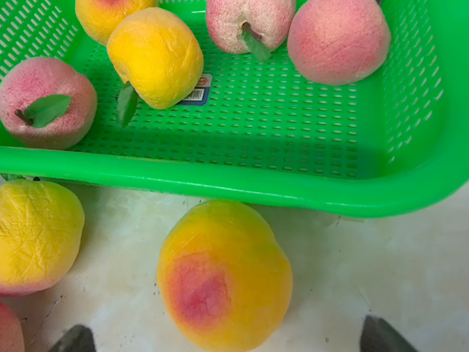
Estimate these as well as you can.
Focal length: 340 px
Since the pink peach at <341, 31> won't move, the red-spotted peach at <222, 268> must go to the right in the image to meet it.
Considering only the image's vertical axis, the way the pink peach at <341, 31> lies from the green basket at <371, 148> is up.
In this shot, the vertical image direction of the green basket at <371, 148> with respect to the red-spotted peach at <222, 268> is up.
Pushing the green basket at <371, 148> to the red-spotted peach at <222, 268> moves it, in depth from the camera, closer
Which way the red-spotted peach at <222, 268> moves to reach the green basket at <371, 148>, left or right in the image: right.
